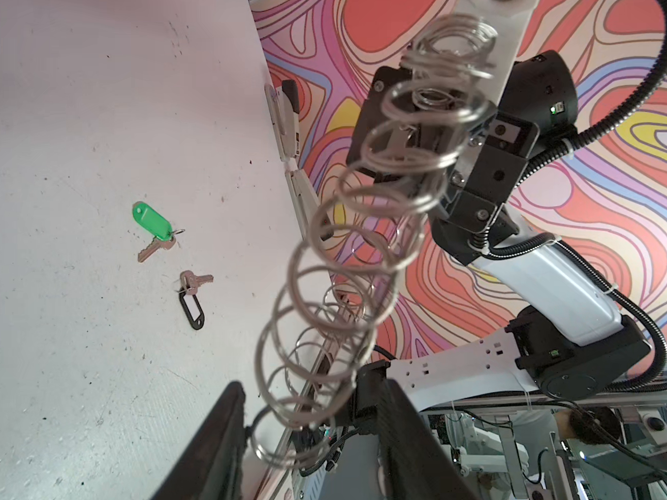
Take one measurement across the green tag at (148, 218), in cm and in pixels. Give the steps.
Actual size ≈ 4.8 cm
Opposite edges: (133, 206), (170, 236)
Size in the image = sqrt((170 - 133)^2 + (236 - 206)^2) = 48 px
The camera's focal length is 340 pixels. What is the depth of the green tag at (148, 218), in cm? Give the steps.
Distance = focal length * actual size / size in the image = 340 * 4.8 / 48 = 34.0 cm
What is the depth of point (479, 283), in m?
0.770
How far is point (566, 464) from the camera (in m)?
0.663
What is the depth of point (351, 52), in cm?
76.3
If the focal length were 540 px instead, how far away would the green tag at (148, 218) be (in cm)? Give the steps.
Distance = focal length * actual size / size in the image = 540 * 4.8 / 48 = 54.0 cm
